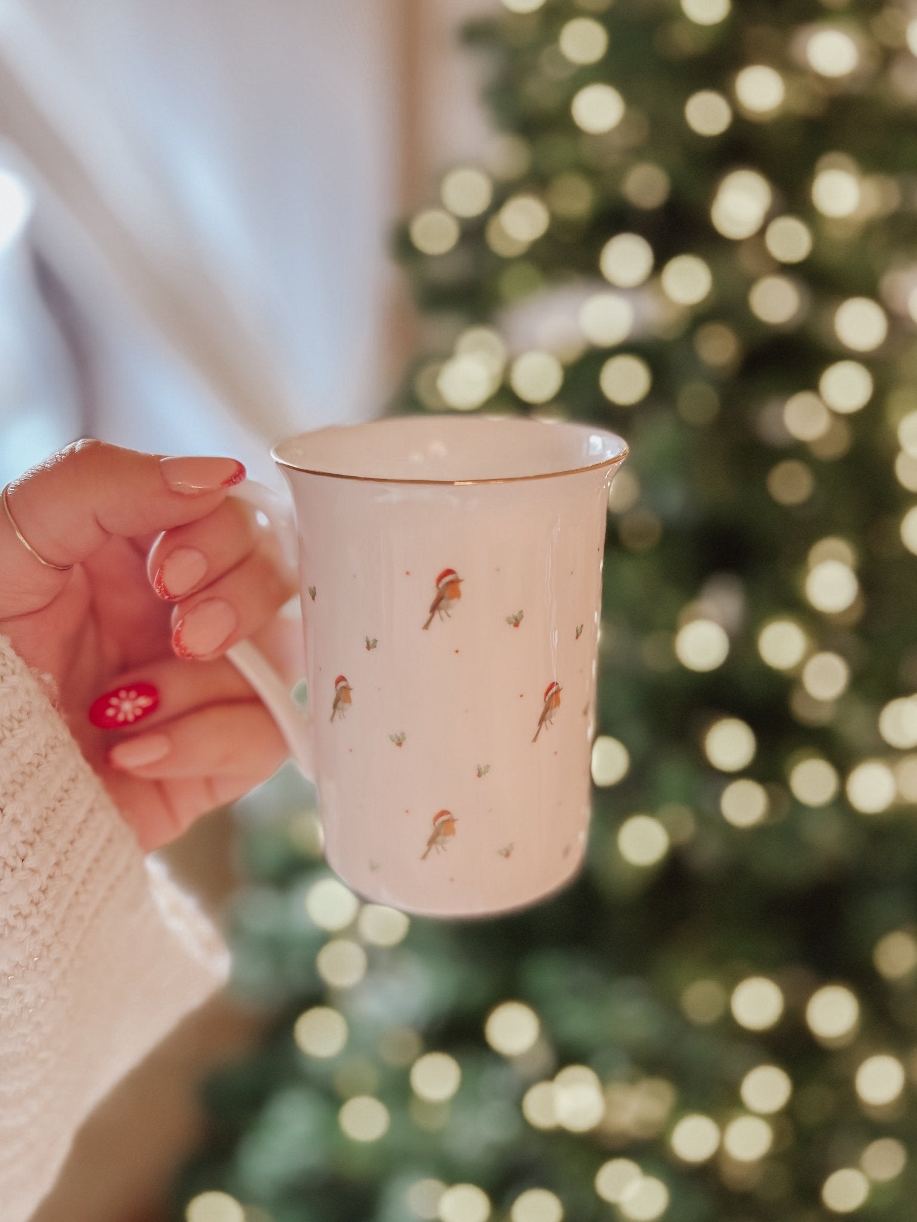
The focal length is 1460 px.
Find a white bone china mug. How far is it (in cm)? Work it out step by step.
Pixel: (446, 654)
Opposite edges: (446, 914), (450, 416)
Size in pixels = sqrt((450 - 446)^2 + (914 - 416)^2) = 498 px
Physical size: about 11.2 cm
Depth = focal length * physical size / size in pixels = 1460 * 11.2 / 498 = 32.8 cm
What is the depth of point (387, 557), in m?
0.315
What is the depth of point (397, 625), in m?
0.318
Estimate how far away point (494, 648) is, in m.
0.319
